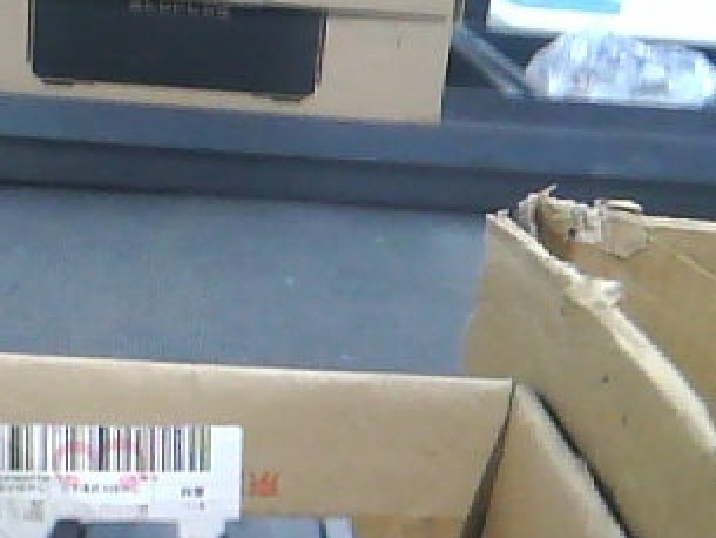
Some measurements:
Q1. I'm trying to figure out if the spot at (29, 438) or the spot at (144, 290) is closer to the camera. Which?
A1. the spot at (29, 438)

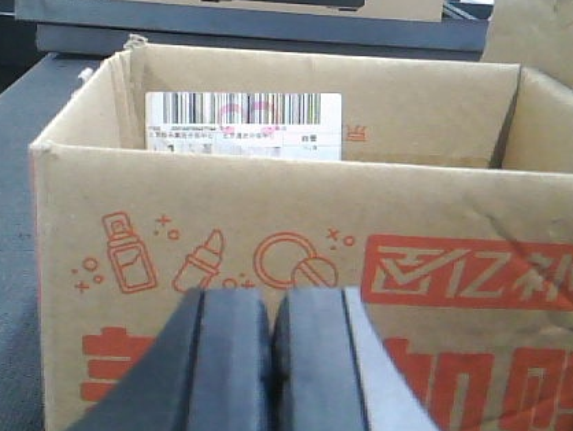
Q2. I'm trying to figure out if the spot at (424, 369) or the spot at (200, 229) is closer to the camera. Which?
A2. the spot at (200, 229)

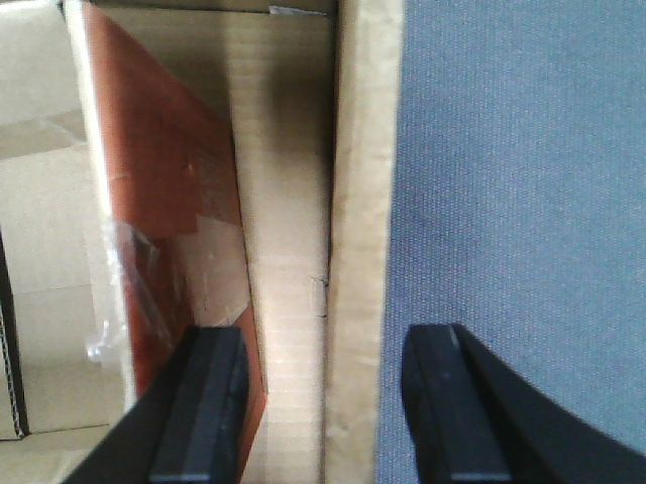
Q3. I'm trying to figure out if the spot at (583, 248) or the spot at (21, 106) is closer to the camera. Which?
A3. the spot at (21, 106)

